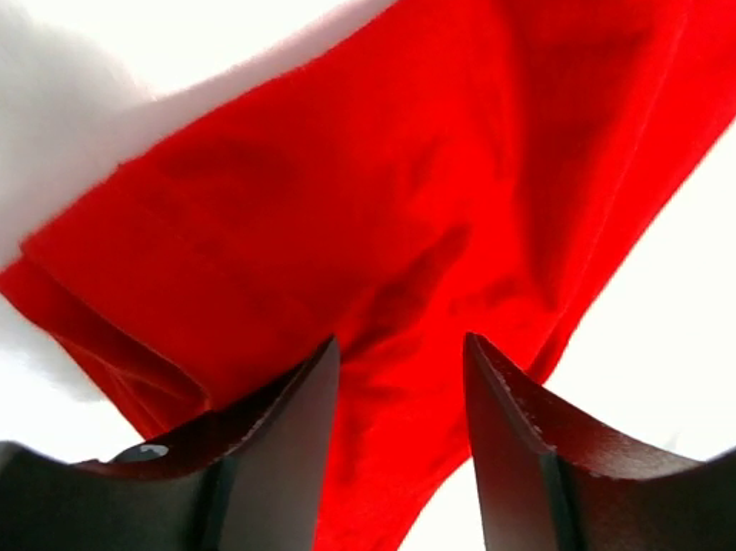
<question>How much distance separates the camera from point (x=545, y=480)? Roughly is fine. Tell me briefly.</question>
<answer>Around 64 millimetres.</answer>
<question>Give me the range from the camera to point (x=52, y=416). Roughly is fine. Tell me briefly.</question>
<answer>Around 125 millimetres.</answer>
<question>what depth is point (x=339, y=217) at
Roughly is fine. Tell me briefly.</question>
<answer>Roughly 137 millimetres from the viewpoint.</answer>
